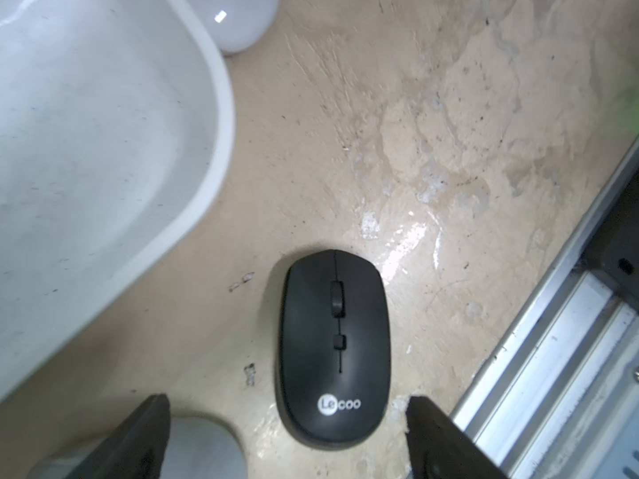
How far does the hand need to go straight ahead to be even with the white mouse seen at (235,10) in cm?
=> 9.4 centimetres
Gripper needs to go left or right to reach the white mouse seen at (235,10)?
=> left
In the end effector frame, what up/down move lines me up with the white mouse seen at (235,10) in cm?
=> up: 11.3 centimetres
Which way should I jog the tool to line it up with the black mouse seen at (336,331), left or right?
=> right
